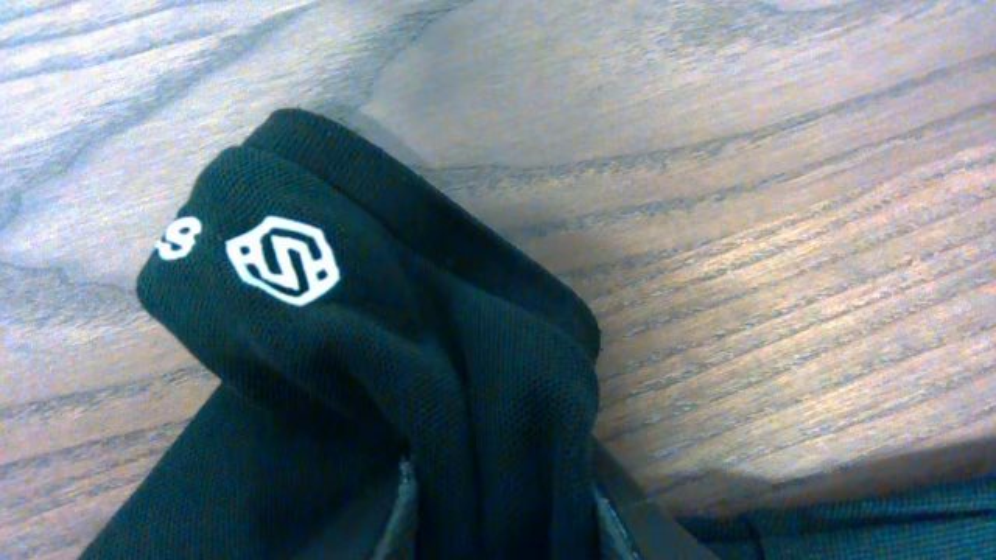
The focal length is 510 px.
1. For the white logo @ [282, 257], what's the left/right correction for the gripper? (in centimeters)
left: 4
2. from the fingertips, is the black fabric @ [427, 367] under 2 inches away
yes
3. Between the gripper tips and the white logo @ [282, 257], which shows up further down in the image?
the gripper tips
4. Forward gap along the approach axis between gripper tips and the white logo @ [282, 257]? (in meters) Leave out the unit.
0.02
